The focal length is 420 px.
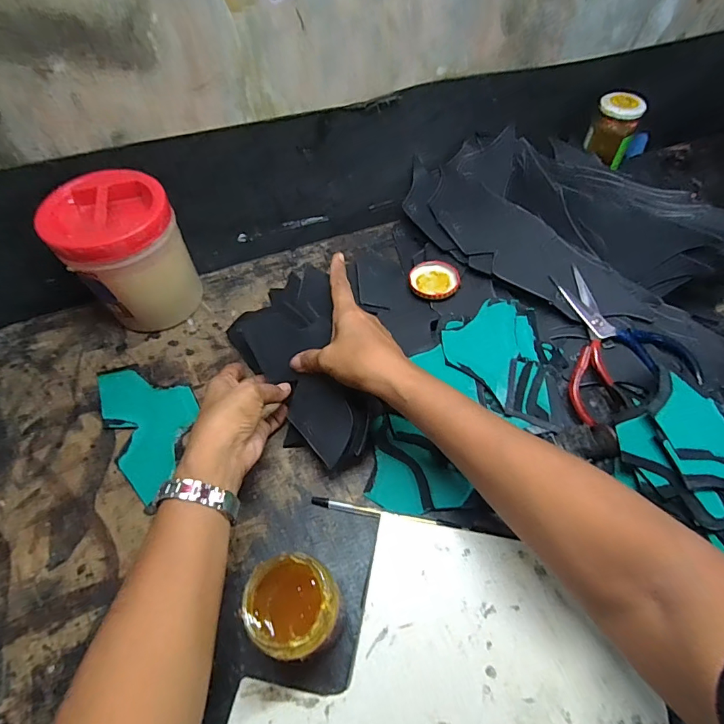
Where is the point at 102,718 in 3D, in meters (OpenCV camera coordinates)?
(-0.129, 0.178, 0.212)

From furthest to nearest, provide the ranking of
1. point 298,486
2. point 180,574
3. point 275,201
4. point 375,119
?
point 275,201 → point 375,119 → point 298,486 → point 180,574

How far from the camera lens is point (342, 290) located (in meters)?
0.40

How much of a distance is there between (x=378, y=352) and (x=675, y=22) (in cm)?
66.3

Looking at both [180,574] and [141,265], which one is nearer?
[180,574]

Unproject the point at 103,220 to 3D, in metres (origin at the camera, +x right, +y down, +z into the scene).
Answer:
(-0.259, -0.142, 0.439)

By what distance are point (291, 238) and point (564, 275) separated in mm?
387

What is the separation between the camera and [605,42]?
1.873ft

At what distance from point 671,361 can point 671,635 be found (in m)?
0.31

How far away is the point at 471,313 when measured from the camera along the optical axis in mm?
491

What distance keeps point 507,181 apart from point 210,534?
0.54 meters

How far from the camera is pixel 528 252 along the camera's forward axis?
0.50m

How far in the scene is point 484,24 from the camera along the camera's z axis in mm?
509

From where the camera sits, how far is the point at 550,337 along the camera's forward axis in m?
0.47

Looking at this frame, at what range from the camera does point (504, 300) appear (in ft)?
1.61

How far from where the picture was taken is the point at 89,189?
0.46 m

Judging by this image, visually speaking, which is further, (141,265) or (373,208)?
(373,208)

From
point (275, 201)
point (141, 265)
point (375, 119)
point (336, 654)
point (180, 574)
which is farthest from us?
point (275, 201)

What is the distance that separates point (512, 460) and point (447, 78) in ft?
1.64

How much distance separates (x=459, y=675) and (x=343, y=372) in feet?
0.79

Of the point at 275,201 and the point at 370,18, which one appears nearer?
the point at 370,18

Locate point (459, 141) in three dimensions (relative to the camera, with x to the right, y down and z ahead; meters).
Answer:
(0.143, -0.321, 0.618)

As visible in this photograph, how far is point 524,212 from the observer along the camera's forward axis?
520 mm
